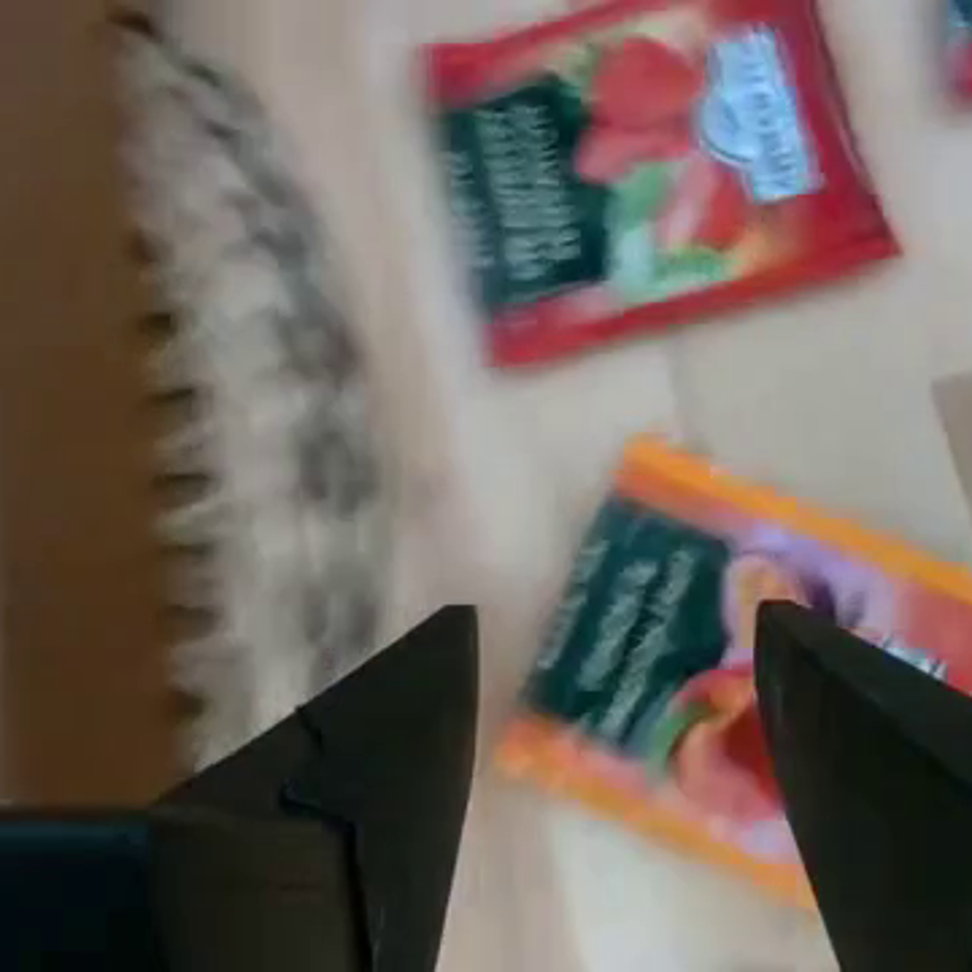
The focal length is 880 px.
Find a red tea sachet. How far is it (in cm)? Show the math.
Pixel: (660, 193)
Edge pixels: (453, 212), (843, 112)
Size in pixels = √((843 - 453)² + (212 - 112)²) = 403 px
True size ≈ 7.3 cm
Depth = focal length · true size / size in pixels = 880 · 7.3 / 403 = 15.9 cm
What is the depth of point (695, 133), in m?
0.159
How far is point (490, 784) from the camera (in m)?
0.162
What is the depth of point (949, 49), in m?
0.156
